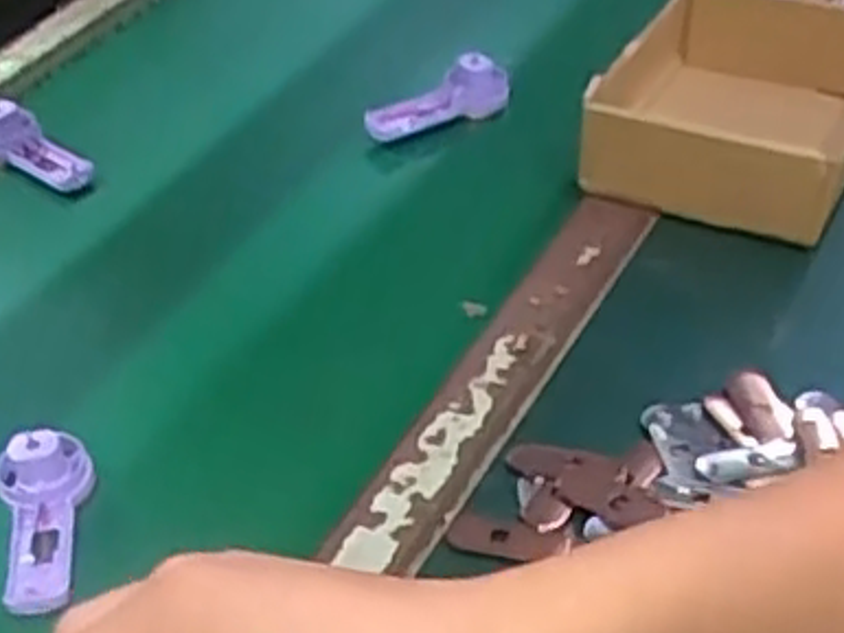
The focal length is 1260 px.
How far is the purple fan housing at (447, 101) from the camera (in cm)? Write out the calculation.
Edge pixels: (364, 117), (508, 78)
Real size ≈ 9.0 cm
Apparent size = √((508 − 364)² + (117 − 78)²) = 149 px
Distance from the camera = focal length × real size / apparent size = 1260 × 9.0 / 149 = 76.1 cm
